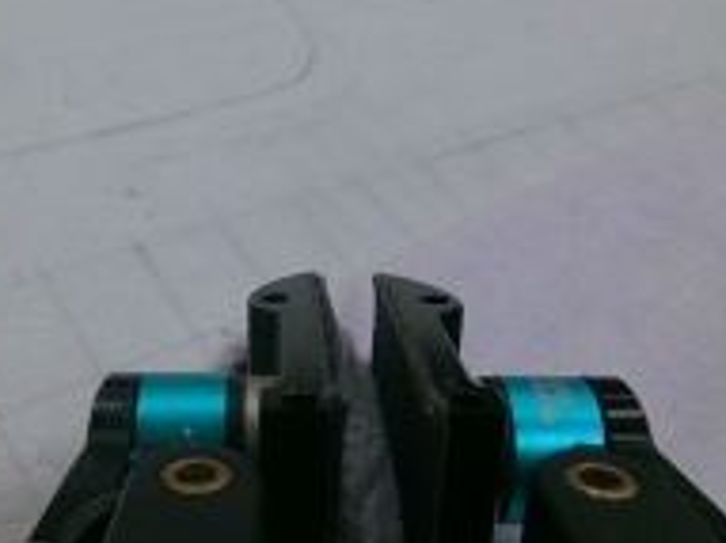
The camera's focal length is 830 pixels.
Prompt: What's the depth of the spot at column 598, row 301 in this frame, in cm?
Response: 19.1

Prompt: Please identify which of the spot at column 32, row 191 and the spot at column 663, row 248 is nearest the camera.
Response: spot at column 32, row 191

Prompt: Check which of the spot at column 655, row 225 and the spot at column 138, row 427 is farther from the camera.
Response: spot at column 655, row 225

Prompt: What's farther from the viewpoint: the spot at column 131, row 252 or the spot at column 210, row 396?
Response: spot at column 131, row 252

